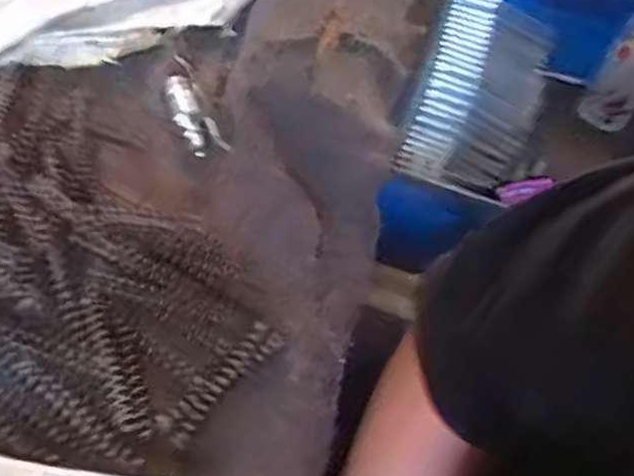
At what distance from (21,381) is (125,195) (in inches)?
4.65

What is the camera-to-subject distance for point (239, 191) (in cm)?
40.3

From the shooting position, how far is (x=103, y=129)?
415 millimetres

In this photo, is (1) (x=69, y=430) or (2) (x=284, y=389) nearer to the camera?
(1) (x=69, y=430)

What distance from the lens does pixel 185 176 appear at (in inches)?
16.14

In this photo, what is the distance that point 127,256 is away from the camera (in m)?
0.367

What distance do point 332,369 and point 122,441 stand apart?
0.111 metres

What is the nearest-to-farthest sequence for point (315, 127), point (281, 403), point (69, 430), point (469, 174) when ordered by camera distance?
point (69, 430) → point (281, 403) → point (315, 127) → point (469, 174)

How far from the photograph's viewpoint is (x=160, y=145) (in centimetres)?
41.8

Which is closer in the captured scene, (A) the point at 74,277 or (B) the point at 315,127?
(A) the point at 74,277

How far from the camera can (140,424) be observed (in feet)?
1.064

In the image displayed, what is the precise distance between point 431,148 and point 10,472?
67.7 centimetres

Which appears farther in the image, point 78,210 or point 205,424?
point 78,210

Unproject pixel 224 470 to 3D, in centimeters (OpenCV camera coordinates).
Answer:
(-4.3, 10.8, 32.6)

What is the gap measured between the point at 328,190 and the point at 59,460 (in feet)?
0.657

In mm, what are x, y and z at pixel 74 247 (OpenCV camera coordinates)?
(-126, 5, 359)

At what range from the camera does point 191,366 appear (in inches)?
13.66

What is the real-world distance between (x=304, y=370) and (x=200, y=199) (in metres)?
0.114

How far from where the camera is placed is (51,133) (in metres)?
0.398

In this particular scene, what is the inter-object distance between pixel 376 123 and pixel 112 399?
0.724 feet

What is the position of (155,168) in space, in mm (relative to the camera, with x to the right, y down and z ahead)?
(-95, -41, 408)

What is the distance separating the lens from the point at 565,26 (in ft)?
3.175

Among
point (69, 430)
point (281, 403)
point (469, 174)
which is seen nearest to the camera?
point (69, 430)
